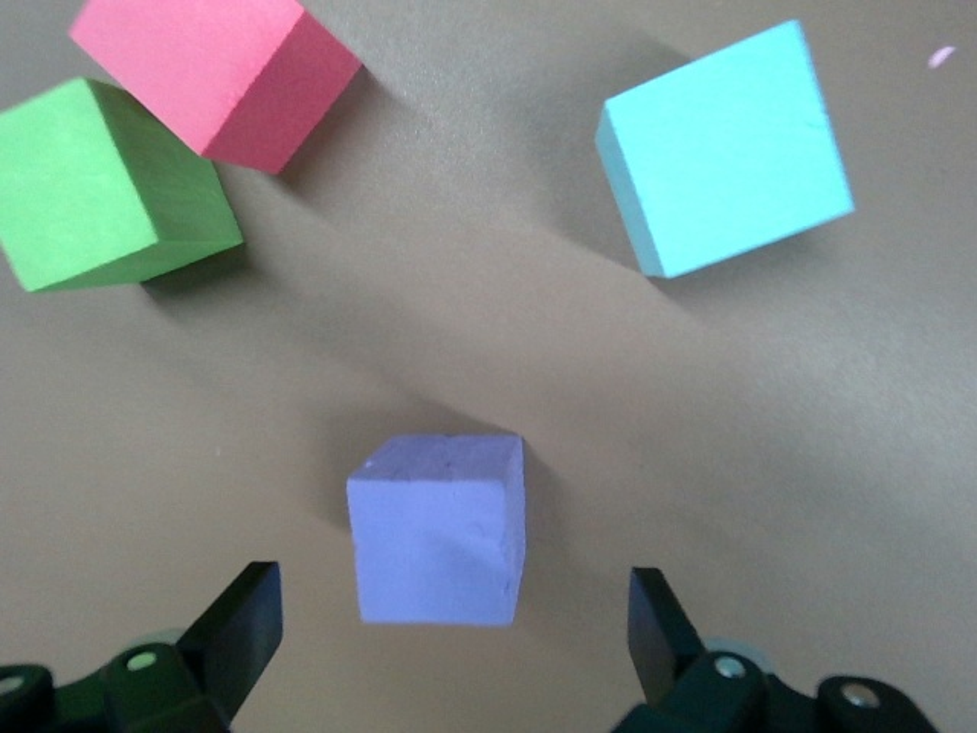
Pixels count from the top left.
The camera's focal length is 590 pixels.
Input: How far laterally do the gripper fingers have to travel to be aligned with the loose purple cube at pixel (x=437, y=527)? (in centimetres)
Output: 1 to the left
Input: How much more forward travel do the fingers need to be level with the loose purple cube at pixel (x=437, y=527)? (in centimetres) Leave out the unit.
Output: 6
